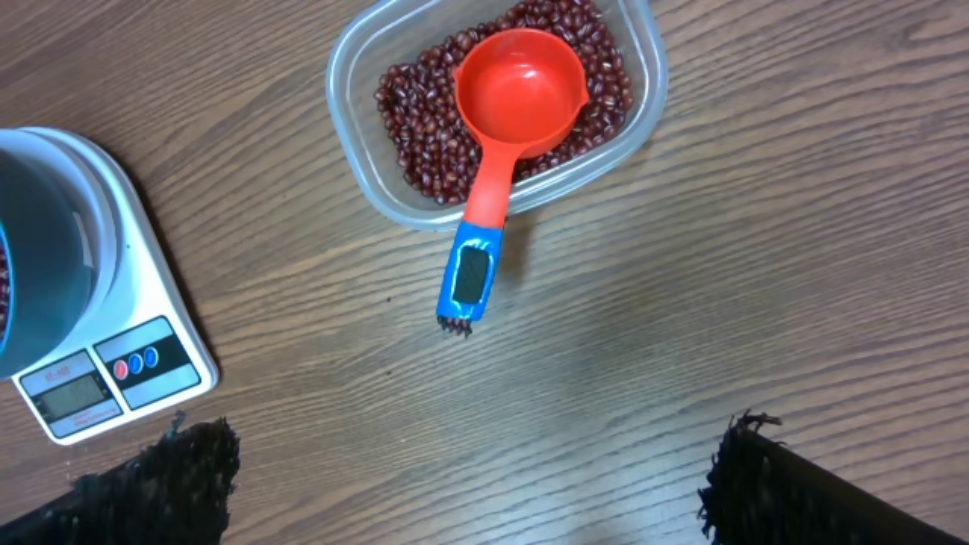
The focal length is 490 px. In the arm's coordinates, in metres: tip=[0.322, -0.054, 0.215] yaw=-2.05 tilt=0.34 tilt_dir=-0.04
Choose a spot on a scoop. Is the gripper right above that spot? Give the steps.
Scoop: at (520, 74)
Going straight down, the gripper lands at: (534, 284)
Error right in the image ~ -0.009 m
Error up in the image ~ 0.121 m
Image right, in the arm's axes = (cos(yaw), sin(yaw)) = (cos(-2.05), sin(-2.05)) = (-0.461, -0.887)
Image up, in the arm's axes = (-sin(yaw), cos(yaw)) = (0.887, -0.461)
Move = error right * image right + error up * image up = -0.009 * (-0.461, -0.887) + 0.121 * (0.887, -0.461) = (0.111, -0.048) m
Goal = tip + move = (0.322, -0.054) + (0.111, -0.048) = (0.433, -0.102) m
Length of the move = sqrt(0.111**2 + (-0.048)**2) = 0.121 m
Lined up (within 0.02 m)? 0.121 >= 0.02, so no
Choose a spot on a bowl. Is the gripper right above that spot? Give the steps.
Bowl: at (401, 24)
Going straight down, the gripper lands at: (534, 284)
Error right in the image ~ -0.067 m
Error up in the image ~ 0.141 m
Image right, in the arm's axes = (cos(yaw), sin(yaw)) = (cos(-2.05), sin(-2.05)) = (-0.461, -0.887)
Image up, in the arm's axes = (-sin(yaw), cos(yaw)) = (0.887, -0.461)
Move = error right * image right + error up * image up = -0.067 * (-0.461, -0.887) + 0.141 * (0.887, -0.461) = (0.156, -0.006) m
Goal = tip + move = (0.322, -0.054) + (0.156, -0.006) = (0.478, -0.060) m
Length of the move = sqrt(0.156**2 + (-0.006)**2) = 0.156 m
Lined up (within 0.02 m)? 0.156 >= 0.02, so no
